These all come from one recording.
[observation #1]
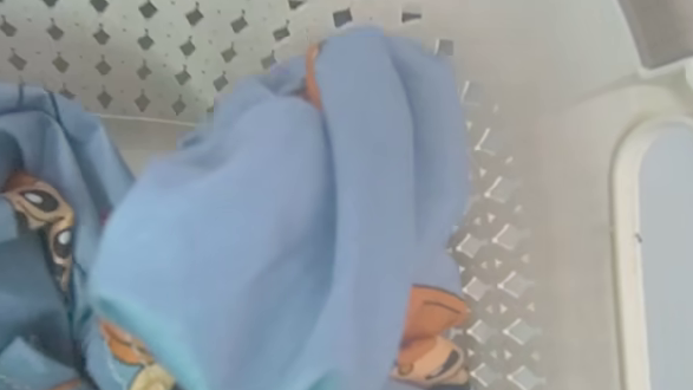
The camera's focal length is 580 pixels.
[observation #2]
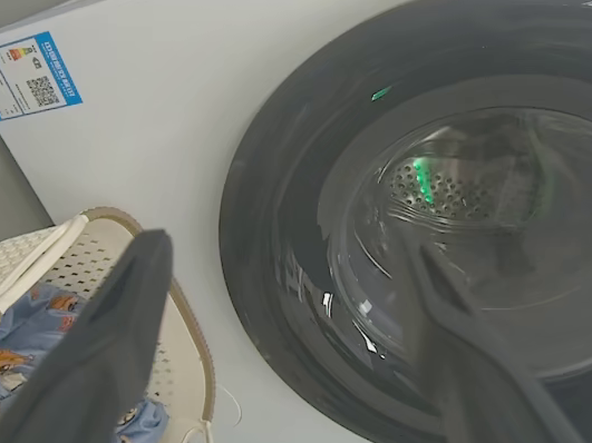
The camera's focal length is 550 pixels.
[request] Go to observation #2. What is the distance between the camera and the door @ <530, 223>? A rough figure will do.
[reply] About 49 centimetres
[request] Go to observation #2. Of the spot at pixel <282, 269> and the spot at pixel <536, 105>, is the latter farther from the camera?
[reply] No
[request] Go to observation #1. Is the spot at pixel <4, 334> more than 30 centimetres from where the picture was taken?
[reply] No
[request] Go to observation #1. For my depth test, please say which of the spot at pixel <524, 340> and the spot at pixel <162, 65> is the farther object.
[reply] The spot at pixel <162, 65>
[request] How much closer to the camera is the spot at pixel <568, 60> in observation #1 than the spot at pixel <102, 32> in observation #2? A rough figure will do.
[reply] 29 centimetres
